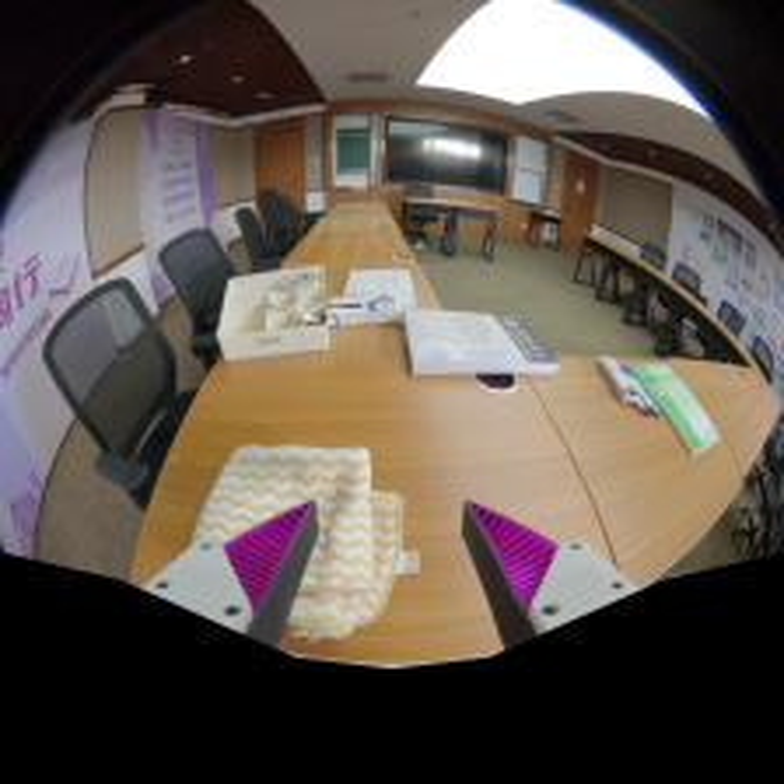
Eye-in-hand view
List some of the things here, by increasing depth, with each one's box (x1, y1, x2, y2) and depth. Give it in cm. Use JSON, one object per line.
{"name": "yellow striped cloth", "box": [192, 444, 402, 640], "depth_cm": 22.9}
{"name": "white thick book", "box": [406, 308, 560, 374], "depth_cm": 55.3}
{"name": "white compartment storage box", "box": [217, 266, 329, 360], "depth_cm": 57.9}
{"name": "white thick book", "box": [343, 270, 416, 308], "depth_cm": 82.8}
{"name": "black mesh office chair", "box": [158, 228, 238, 371], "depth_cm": 109.3}
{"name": "black mesh office chair", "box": [234, 206, 280, 273], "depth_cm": 165.5}
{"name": "black mesh office chair", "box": [256, 189, 301, 256], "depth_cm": 215.2}
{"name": "black mesh office chair", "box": [276, 192, 322, 238], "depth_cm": 222.5}
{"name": "wooden door", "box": [256, 119, 304, 210], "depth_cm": 374.2}
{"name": "black mesh office chair", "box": [402, 182, 441, 245], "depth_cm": 403.8}
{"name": "large black display screen", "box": [385, 119, 508, 196], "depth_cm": 406.4}
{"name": "wooden door", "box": [560, 150, 598, 252], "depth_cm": 428.5}

